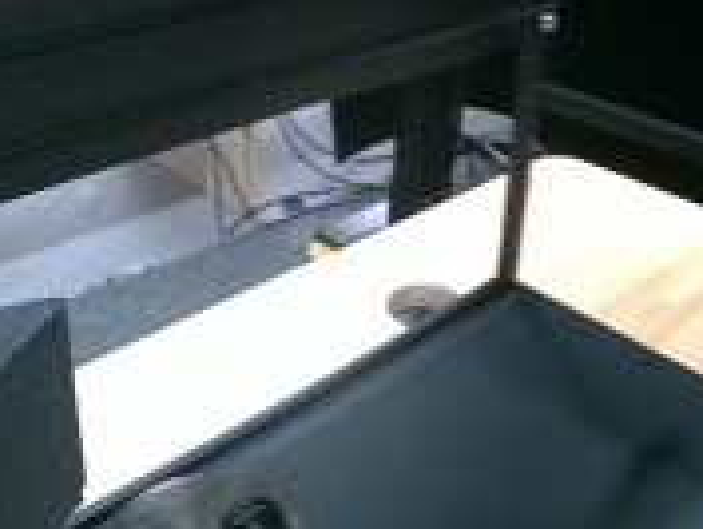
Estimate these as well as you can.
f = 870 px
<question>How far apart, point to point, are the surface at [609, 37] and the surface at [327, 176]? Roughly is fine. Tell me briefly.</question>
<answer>From the surface at [609, 37] to the surface at [327, 176] it is 117 centimetres.</answer>
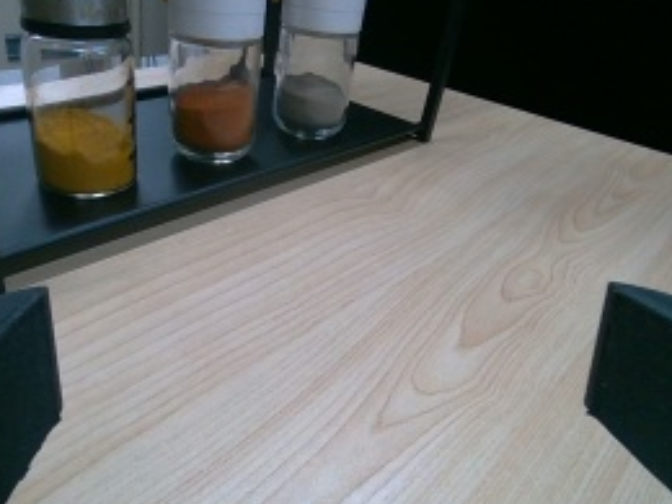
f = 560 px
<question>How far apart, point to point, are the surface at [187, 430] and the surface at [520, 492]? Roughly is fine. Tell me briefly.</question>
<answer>From the surface at [187, 430] to the surface at [520, 492] it is 12 centimetres.</answer>
